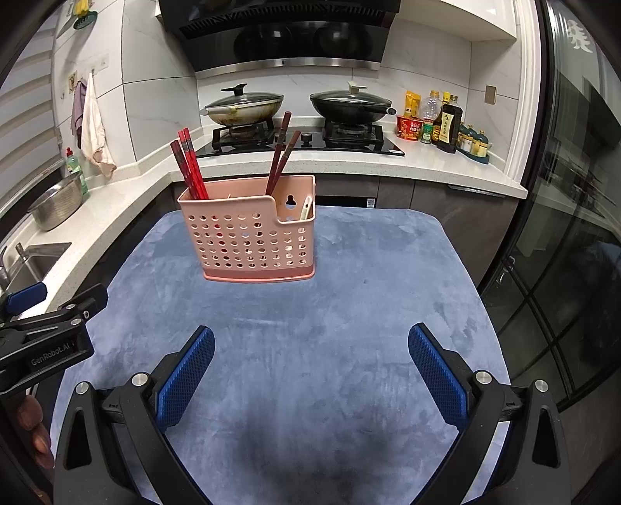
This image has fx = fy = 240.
For the blue-grey mat at x=349, y=311 and the point at x=453, y=211, whose distance to the camera is larger?
A: the point at x=453, y=211
B: the blue-grey mat at x=349, y=311
Answer:
A: the point at x=453, y=211
I'd like the distance from the camera to the pink perforated utensil holder at x=252, y=241.
A: 32.0 centimetres
B: 21.4 centimetres
Answer:
A: 32.0 centimetres
What's the spatial distance between the pink perforated utensil holder at x=252, y=241 and the blue-grey mat at x=349, y=311?
A: 4.7 centimetres
B: 8.8 centimetres
C: 16.5 centimetres
D: 31.0 centimetres
Answer:
C: 16.5 centimetres
Is the point at x=471, y=227 more remote from the camera than the point at x=323, y=248?
A: No
B: Yes
Answer:
B: Yes
distance camera the point at x=278, y=79
A: 91.2 centimetres
B: 730.1 centimetres
C: 364.9 centimetres
D: 182.4 centimetres
Answer:
A: 91.2 centimetres
What's the z-distance of the point at x=155, y=136 from the camera?
A: 222.1 centimetres
B: 124.1 centimetres
C: 38.8 centimetres
D: 69.4 centimetres
Answer:
D: 69.4 centimetres
what depth is the point at x=172, y=439 at
A: 8.5 centimetres
B: 39.9 centimetres
C: 18.4 centimetres
Answer:
C: 18.4 centimetres
